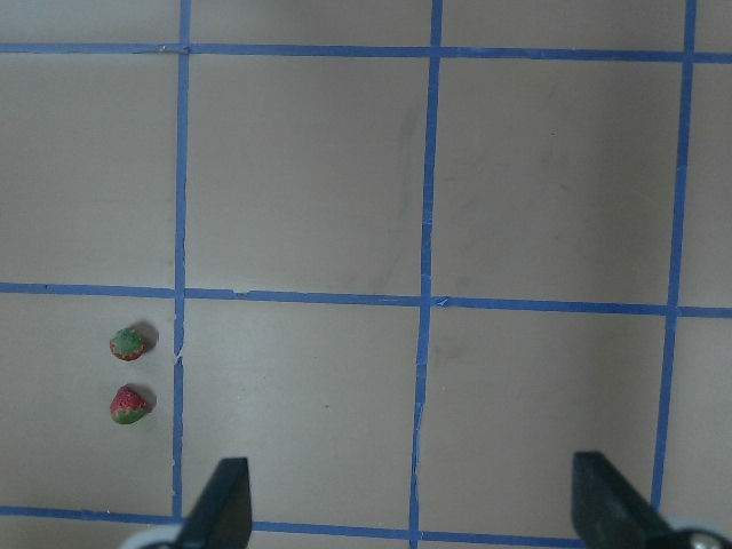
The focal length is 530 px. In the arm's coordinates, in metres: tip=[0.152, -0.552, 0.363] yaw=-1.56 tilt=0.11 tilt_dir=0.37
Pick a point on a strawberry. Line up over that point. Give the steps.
Strawberry: at (128, 406)
Where the gripper would land: (398, 332)
Error right in the picture ≈ -0.264 m
Error up in the picture ≈ -0.065 m
Picture right, in the arm's axes = (cos(yaw), sin(yaw)) = (cos(-1.56), sin(-1.56)) = (0.011, -1.000)
Picture up, in the arm's axes = (-sin(yaw), cos(yaw)) = (1.000, 0.011)
Move = error right * picture right + error up * picture up = -0.264 * (0.011, -1.000) + (-0.065) * (1.000, 0.011) = (-0.068, 0.263) m
New position = tip + move = (0.152, -0.552) + (-0.068, 0.263) = (0.084, -0.289) m
Length of the move = sqrt((-0.068)^2 + 0.263^2) = 0.272 m
Lined up to begin with (within 0.02 m)? 0.272 >= 0.02, so no
